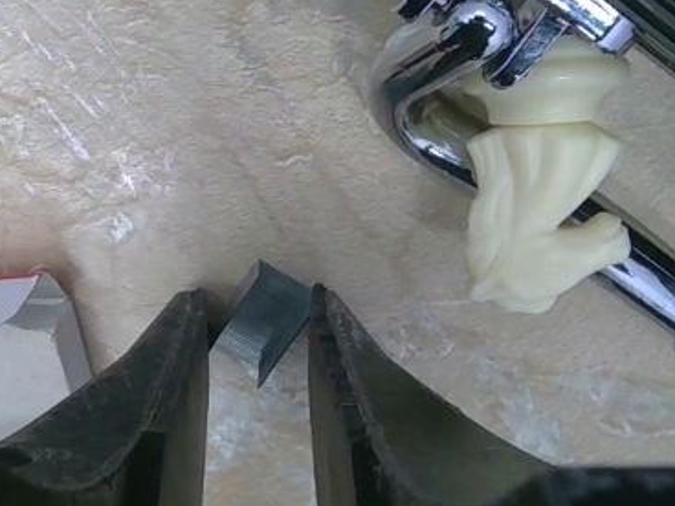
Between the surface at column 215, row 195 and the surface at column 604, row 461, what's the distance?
About 9.8 cm.
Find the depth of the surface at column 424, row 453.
About 7.7 cm.
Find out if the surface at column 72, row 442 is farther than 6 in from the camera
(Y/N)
N.
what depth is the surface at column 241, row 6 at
About 12.7 cm.
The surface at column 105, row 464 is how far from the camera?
About 7.0 cm.
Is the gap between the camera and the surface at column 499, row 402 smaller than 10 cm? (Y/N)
N.
